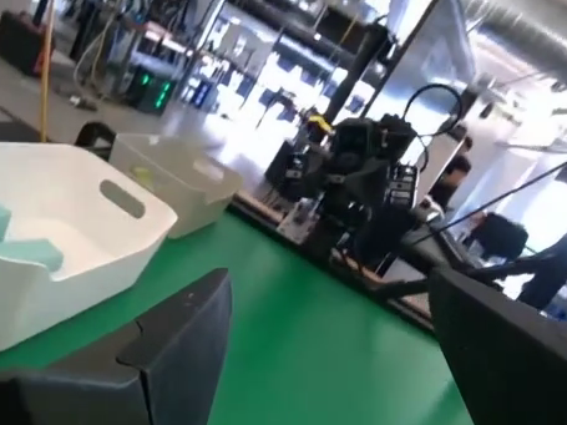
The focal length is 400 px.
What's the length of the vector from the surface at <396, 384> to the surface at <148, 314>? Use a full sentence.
Taking depth into account, the surface at <396, 384> and the surface at <148, 314> are 0.50 meters apart.
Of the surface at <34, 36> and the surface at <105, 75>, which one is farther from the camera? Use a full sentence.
In this photo, of the surface at <105, 75> and the surface at <34, 36>, the more distant one is the surface at <105, 75>.
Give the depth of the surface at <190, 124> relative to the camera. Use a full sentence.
The surface at <190, 124> has a depth from the camera of 4.95 meters.
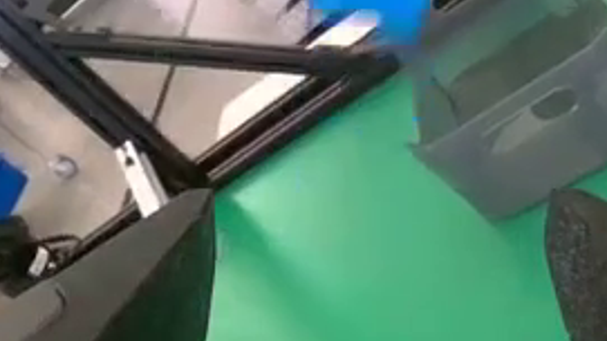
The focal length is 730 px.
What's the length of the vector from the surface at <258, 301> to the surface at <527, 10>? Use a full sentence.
Taking depth into account, the surface at <258, 301> and the surface at <527, 10> are 0.31 meters apart.
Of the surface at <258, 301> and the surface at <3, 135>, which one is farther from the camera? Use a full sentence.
In this photo, of the surface at <3, 135> and the surface at <258, 301>, the more distant one is the surface at <3, 135>.
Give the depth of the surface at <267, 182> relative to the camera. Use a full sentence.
The surface at <267, 182> has a depth from the camera of 0.71 meters.
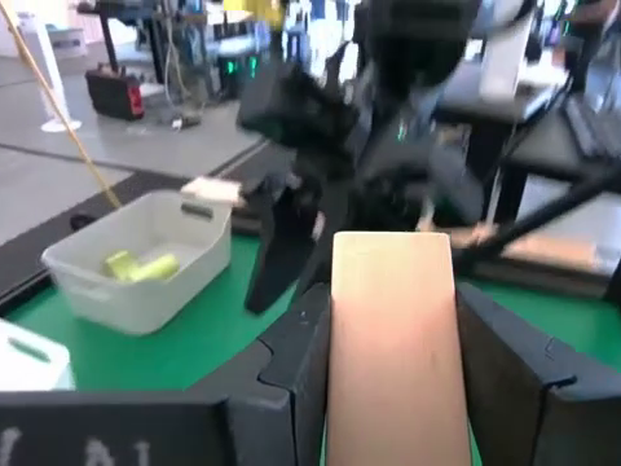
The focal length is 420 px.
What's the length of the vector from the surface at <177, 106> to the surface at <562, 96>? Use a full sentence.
Taking depth into account, the surface at <177, 106> and the surface at <562, 96> are 3.75 meters apart.
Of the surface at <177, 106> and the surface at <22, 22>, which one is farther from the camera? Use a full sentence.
In this photo, of the surface at <22, 22> and the surface at <177, 106>, the more distant one is the surface at <177, 106>.
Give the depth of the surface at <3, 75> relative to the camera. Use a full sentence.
The surface at <3, 75> has a depth from the camera of 4.79 meters.
